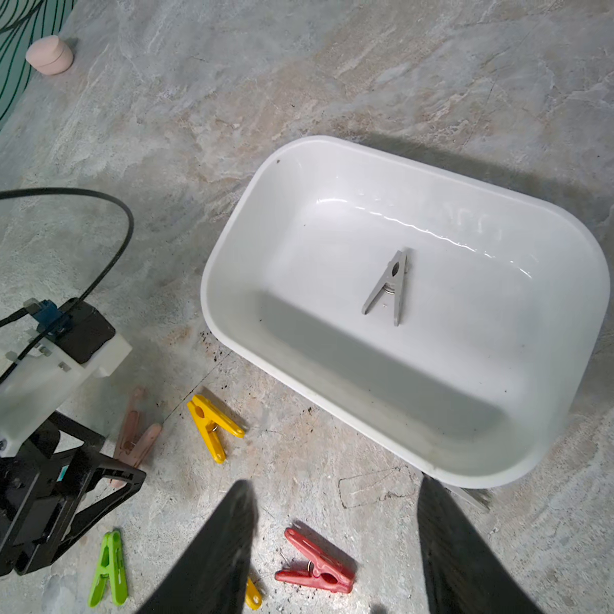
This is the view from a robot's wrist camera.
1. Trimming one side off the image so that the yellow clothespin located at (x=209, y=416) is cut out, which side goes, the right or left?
left
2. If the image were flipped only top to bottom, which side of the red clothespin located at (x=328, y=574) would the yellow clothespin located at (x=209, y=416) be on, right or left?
left
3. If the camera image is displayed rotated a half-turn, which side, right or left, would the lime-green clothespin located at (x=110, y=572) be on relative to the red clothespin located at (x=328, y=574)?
right
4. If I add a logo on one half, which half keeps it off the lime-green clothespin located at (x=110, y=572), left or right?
right
